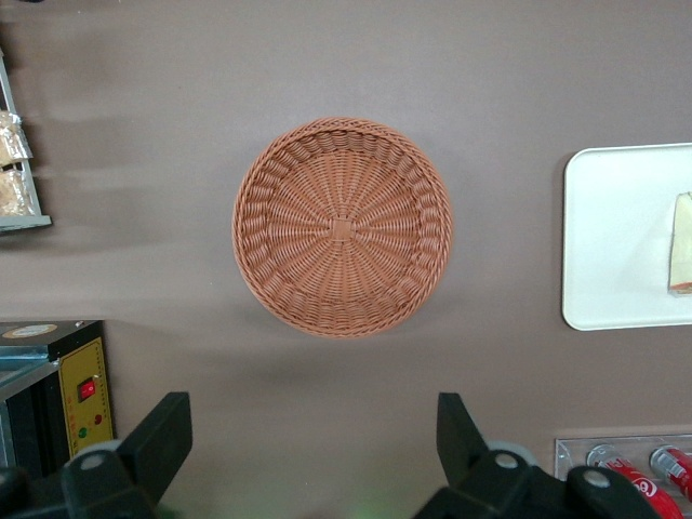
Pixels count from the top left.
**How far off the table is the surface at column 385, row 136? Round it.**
approx. 6 centimeters

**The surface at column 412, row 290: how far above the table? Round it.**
approx. 4 centimeters

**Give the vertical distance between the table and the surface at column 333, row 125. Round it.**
approx. 6 centimeters

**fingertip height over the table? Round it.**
approx. 46 centimeters

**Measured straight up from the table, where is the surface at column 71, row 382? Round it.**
approx. 9 centimeters

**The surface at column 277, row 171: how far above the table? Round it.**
approx. 3 centimeters

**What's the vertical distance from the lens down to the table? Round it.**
approx. 61 centimeters

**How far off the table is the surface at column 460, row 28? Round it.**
approx. 0 centimeters

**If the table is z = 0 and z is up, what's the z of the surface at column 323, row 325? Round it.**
approx. 5 centimeters

